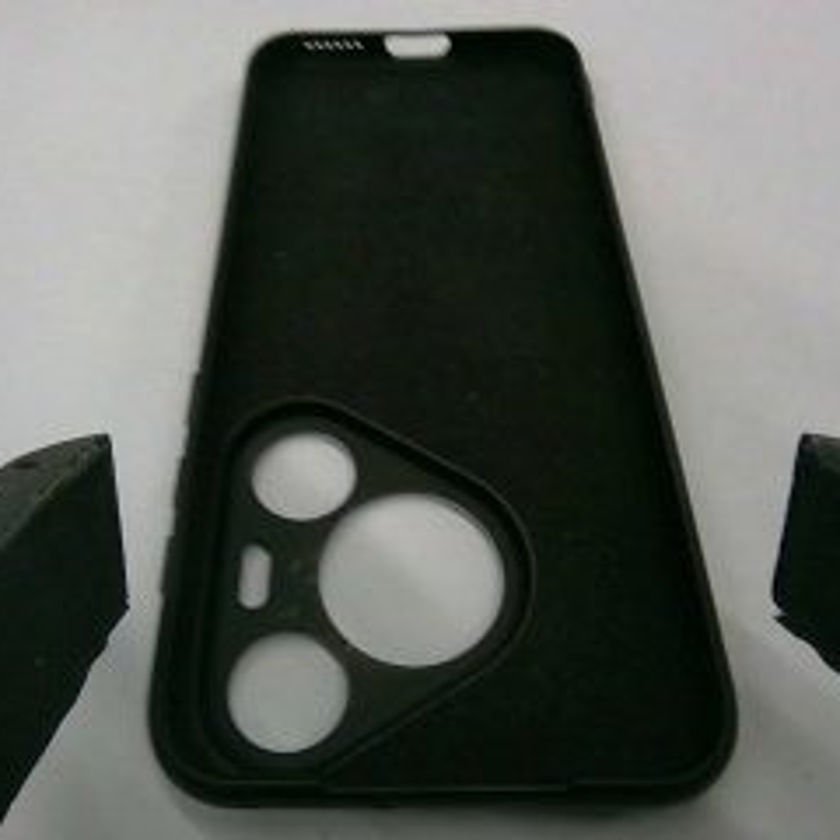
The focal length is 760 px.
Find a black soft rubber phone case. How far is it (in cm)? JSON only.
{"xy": [428, 334], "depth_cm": 14.4}
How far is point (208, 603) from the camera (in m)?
0.119
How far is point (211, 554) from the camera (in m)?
0.123
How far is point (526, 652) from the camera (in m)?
0.114
